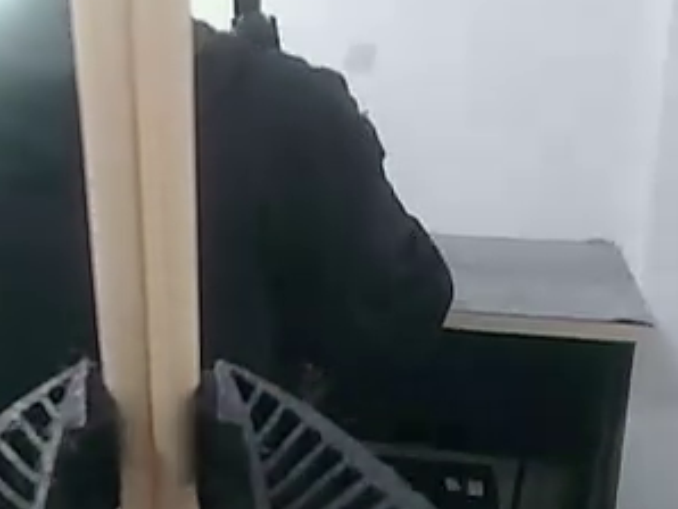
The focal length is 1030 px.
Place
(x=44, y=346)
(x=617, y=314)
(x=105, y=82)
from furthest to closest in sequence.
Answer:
(x=617, y=314), (x=44, y=346), (x=105, y=82)

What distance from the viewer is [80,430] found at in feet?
0.41

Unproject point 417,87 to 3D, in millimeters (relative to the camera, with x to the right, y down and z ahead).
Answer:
(121, -261, 1630)

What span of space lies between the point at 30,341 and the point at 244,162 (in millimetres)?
212

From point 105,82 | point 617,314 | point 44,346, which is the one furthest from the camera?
point 617,314

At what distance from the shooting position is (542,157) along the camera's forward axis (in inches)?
63.35

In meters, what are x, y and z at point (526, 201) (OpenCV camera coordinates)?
(0.287, -0.082, 1.628)

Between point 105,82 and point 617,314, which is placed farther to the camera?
point 617,314

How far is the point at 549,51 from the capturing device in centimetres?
157.9

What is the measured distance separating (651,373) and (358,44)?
0.67 meters

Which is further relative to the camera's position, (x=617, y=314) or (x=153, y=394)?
(x=617, y=314)

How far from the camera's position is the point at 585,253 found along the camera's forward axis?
1.62 m

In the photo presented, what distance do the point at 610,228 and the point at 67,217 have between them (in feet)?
3.47

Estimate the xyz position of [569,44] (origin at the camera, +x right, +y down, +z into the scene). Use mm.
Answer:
(338, -311, 1570)

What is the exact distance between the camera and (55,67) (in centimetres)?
73.3

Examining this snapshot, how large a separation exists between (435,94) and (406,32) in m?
0.11

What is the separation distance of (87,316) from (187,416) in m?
0.63

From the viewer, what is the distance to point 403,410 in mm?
1485

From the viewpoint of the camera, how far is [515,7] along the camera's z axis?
5.178 ft

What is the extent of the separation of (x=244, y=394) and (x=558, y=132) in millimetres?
1517

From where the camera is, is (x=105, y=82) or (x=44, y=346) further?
(x=44, y=346)

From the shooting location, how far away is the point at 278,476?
0.12 metres

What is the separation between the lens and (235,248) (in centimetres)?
79.5
